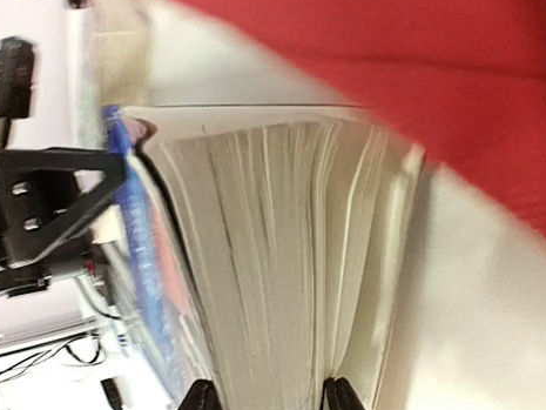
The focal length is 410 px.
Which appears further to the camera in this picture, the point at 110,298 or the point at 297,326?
the point at 110,298

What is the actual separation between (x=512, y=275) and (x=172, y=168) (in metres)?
0.073

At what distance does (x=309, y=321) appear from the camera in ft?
0.265

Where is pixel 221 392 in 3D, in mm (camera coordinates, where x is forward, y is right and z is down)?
(77, -11, 39)

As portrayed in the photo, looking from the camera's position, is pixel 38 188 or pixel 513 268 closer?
pixel 513 268

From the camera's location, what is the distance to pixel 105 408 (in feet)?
2.581

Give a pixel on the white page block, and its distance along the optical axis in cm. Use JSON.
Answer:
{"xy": [276, 262], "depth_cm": 7.7}

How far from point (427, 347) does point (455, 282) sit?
2.2cm

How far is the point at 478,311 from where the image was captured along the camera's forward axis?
0.276 ft

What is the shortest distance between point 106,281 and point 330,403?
16.21 inches

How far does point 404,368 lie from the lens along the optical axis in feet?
0.350

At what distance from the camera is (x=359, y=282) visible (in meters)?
0.088

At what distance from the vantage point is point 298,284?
7.9 cm

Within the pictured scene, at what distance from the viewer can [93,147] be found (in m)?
0.293

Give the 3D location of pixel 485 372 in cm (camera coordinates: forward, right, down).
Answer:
(8.4, 5.2, 4.1)

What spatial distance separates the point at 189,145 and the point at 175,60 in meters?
0.149

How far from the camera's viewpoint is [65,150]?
208 millimetres

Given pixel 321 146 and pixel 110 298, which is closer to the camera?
pixel 321 146
